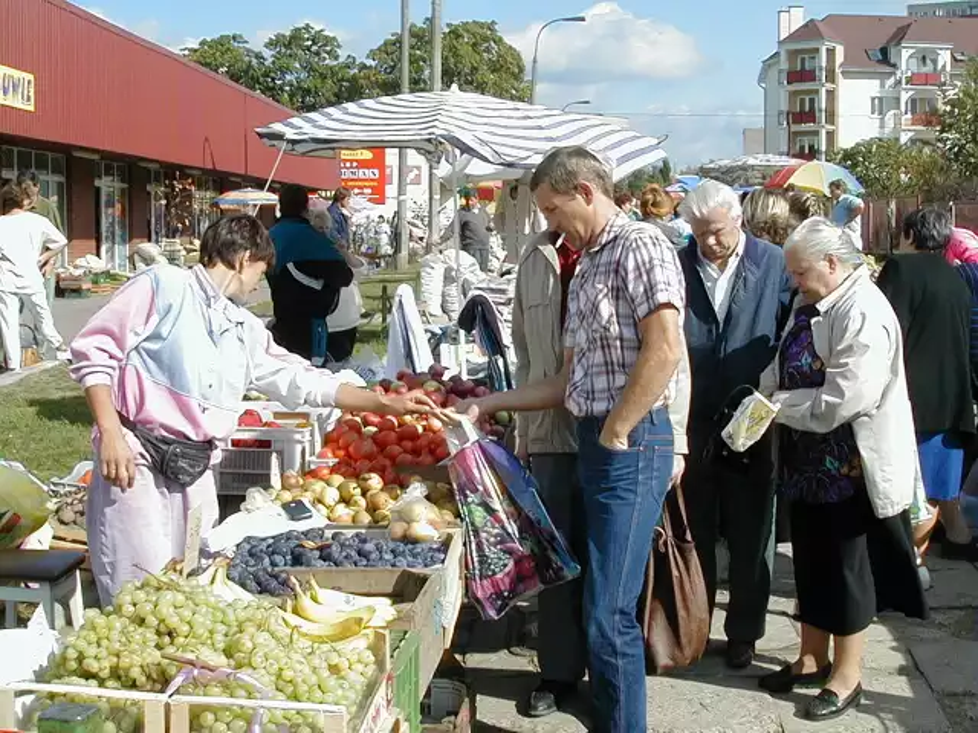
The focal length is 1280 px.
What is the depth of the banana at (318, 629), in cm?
338.5
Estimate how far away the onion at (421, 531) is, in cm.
426.6
